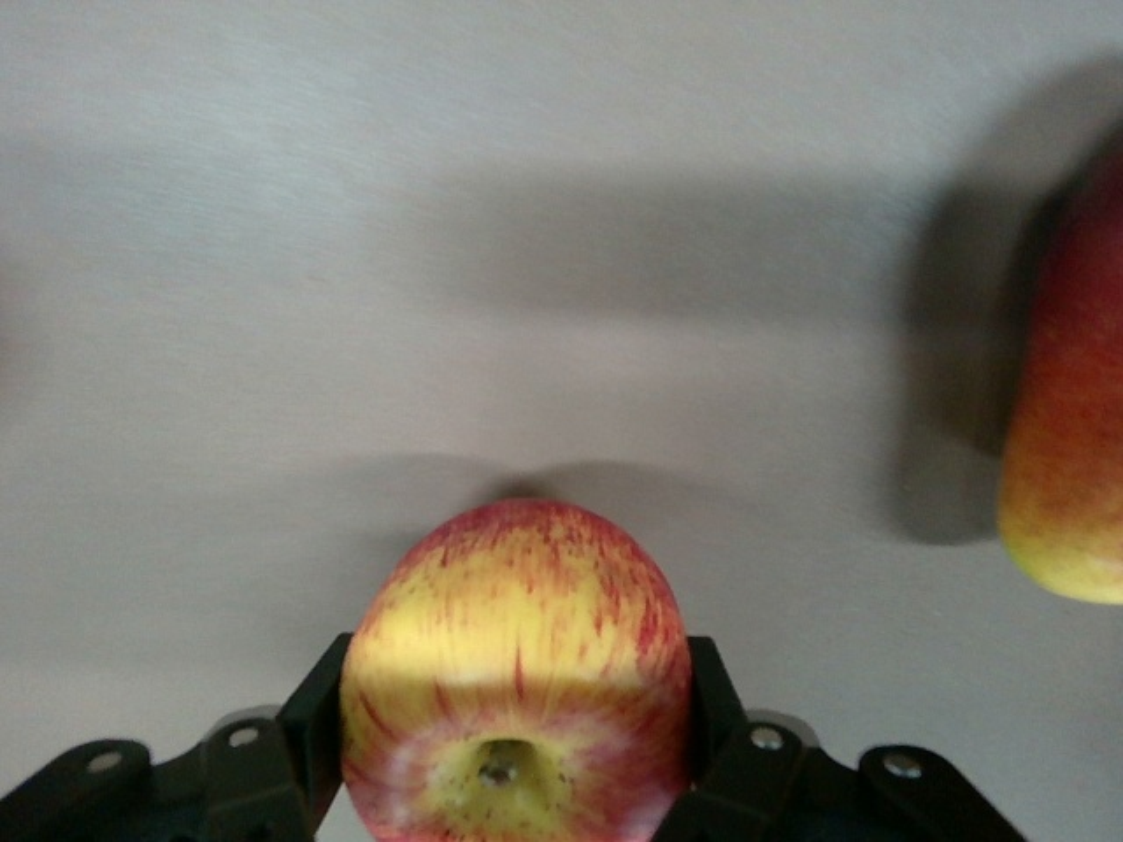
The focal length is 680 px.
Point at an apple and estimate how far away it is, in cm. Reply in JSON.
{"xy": [516, 679], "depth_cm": 11.1}
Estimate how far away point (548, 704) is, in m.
0.111
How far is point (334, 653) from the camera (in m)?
0.144
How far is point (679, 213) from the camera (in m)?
0.162
